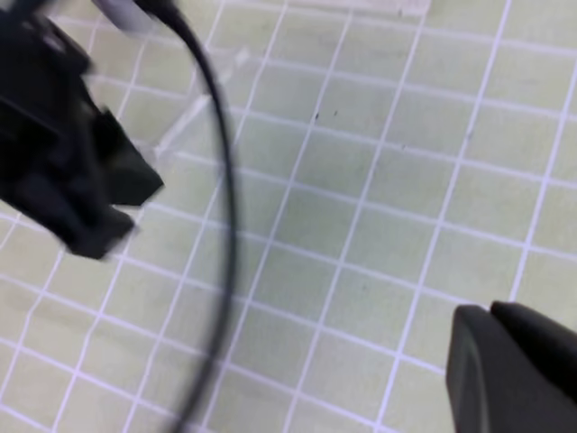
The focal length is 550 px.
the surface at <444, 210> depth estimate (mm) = 316
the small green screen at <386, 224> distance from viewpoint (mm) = Not in this picture
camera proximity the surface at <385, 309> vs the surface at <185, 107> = surface at <385, 309>
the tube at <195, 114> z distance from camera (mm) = 376
